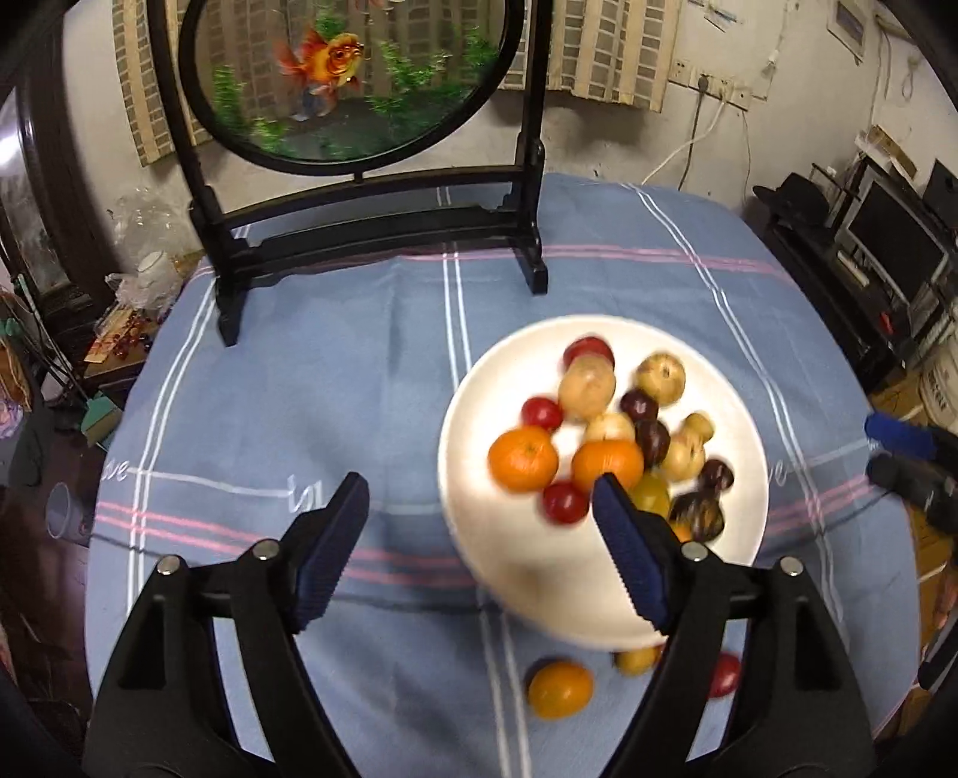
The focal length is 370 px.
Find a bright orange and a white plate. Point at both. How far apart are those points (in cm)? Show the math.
Bright orange: pixel (524, 458), depth: about 22.0 cm
White plate: pixel (557, 576), depth: about 20.9 cm
Offset across the image: about 8.2 cm
Depth offset = 22.0 - 20.9 = 1.1 cm
Straight-line distance = sqrt(offset across the image^2 + depth offset^2) = sqrt(8.2^2 + 1.1^2) = 8.3 cm
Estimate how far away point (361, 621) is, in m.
0.191
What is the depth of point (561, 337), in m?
0.299
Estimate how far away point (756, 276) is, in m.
0.390
